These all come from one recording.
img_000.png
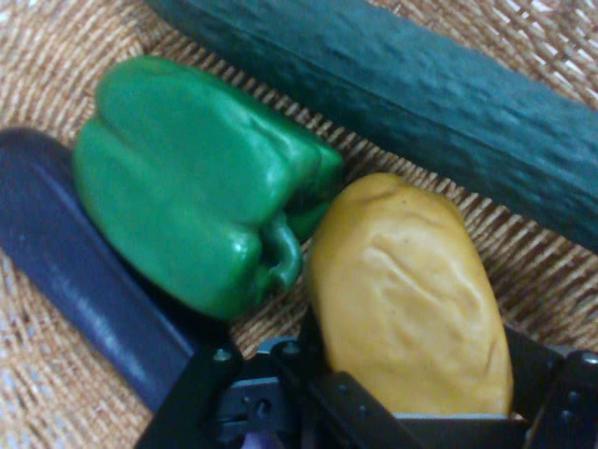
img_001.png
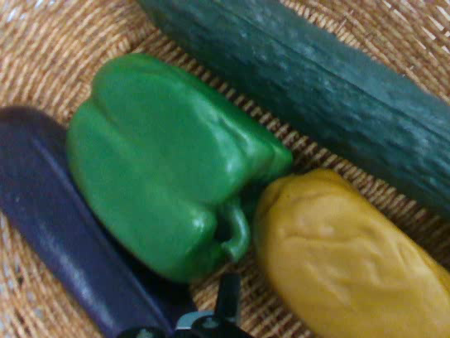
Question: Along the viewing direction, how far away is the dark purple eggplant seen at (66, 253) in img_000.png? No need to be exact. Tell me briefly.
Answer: Estimated at 8 inches.

